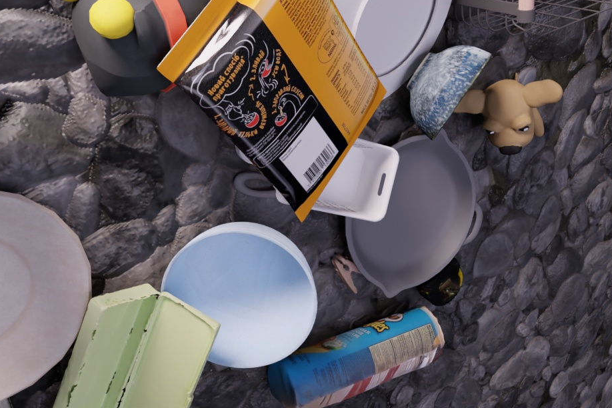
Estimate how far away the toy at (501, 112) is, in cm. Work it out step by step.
Endpoints: (460, 100), (560, 99)
Physical size ~ 12.4 cm
Apparent size = sqrt((560 - 460)**2 + (100 - 99)**2) = 100 px
Focal length ~ 610 px
Distance from the camera = focal length * physical size / apparent size = 610 * 12.4 / 100 = 75.6 cm
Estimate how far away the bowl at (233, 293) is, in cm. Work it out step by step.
Endpoints: (160, 290), (316, 290)
Physical size ~ 15.5 cm
Apparent size = 316 - 160 = 156 px
Distance from the camera = focal length * physical size / apparent size = 610 * 15.5 / 156 = 60.6 cm
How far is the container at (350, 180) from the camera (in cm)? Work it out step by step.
Endpoints: (368, 141), (348, 217)
Physical size ~ 8.2 cm
Apparent size = sqrt((368 - 348)**2 + (217 - 141)**2) = 79 px
Distance from the camera = focal length * physical size / apparent size = 610 * 8.2 / 79 = 63.3 cm
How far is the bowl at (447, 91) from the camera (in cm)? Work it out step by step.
Endpoints: (481, 48), (423, 132)
Physical size ~ 11.4 cm
Apparent size = sqrt((481 - 423)**2 + (132 - 48)**2) = 102 px
Distance from the camera = focal length * physical size / apparent size = 610 * 11.4 / 102 = 68.2 cm
